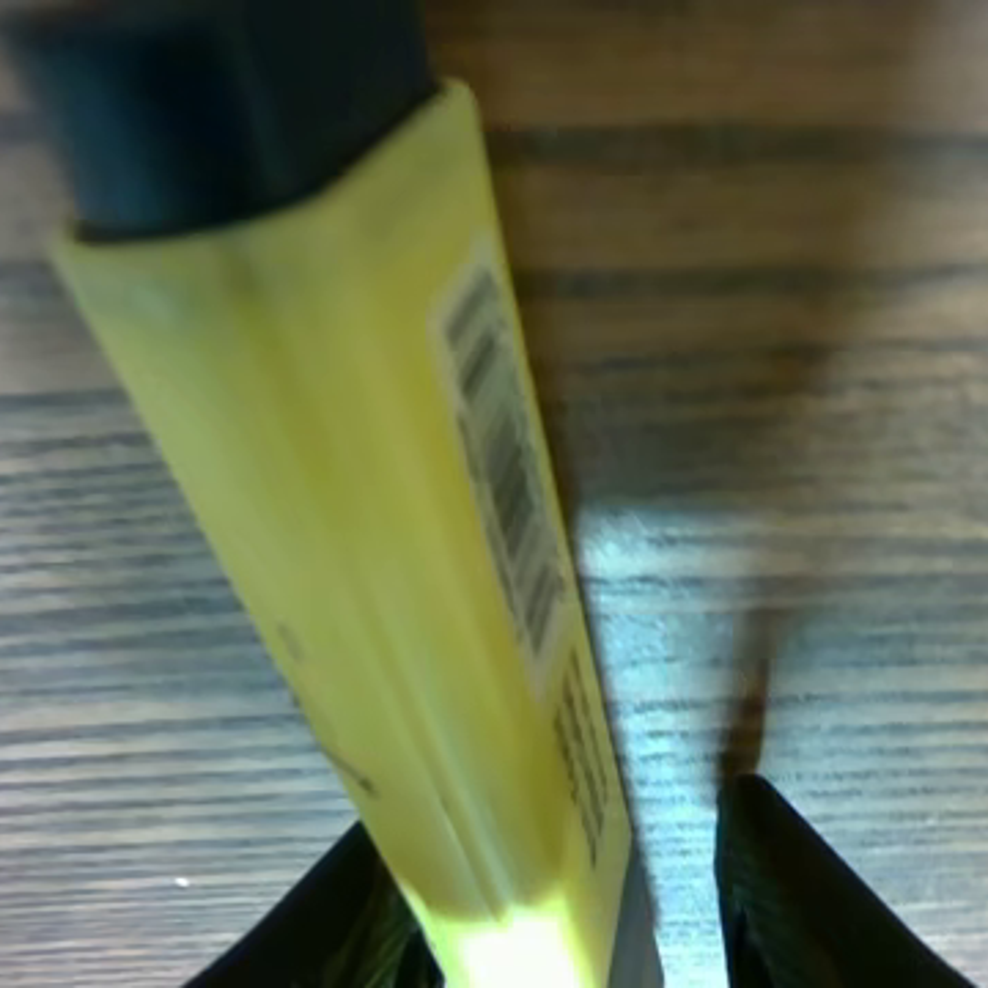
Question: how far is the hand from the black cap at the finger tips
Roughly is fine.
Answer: Estimated at 7 centimeters.

